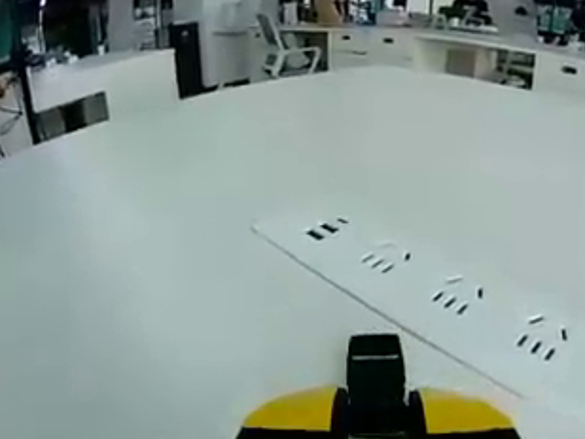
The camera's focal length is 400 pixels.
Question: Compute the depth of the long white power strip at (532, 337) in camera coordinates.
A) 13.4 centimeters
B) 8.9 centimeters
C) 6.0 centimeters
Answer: A

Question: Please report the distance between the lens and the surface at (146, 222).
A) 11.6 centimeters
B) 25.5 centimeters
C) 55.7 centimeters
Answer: B

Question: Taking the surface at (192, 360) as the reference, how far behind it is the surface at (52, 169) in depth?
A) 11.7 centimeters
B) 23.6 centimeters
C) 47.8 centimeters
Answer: B

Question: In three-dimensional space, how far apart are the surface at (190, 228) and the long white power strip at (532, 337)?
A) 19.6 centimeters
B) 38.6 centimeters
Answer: A

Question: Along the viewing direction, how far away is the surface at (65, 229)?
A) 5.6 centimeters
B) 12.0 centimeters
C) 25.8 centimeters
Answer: C

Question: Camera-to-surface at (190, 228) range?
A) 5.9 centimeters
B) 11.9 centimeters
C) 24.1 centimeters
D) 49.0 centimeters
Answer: C

